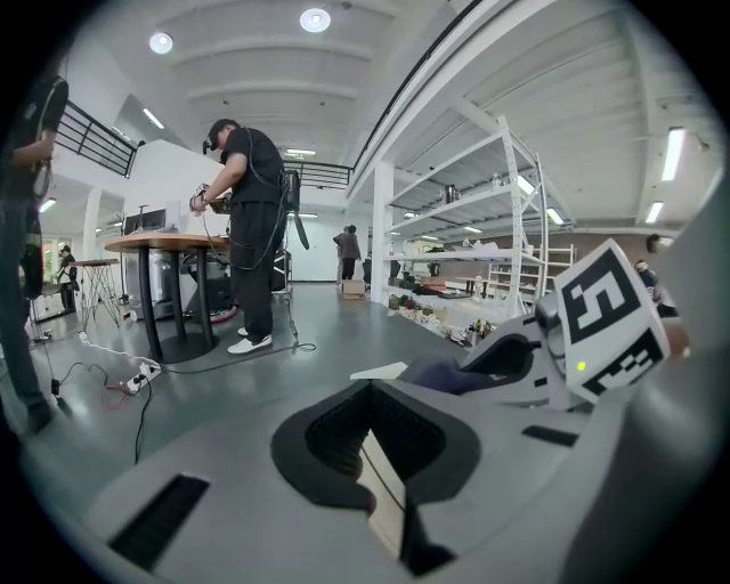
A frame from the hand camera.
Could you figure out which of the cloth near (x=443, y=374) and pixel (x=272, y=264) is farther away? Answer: Pixel (x=272, y=264) is the more distant one.
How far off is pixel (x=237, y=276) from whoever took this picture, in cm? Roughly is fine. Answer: It's about 90 cm away.
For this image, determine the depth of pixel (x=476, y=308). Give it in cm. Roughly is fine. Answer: Estimated at 117 cm.
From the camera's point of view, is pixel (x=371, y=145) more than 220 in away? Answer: no
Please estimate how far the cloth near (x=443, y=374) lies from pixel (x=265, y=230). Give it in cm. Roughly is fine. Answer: It comes to 111 cm.
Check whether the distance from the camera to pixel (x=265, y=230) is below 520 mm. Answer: no
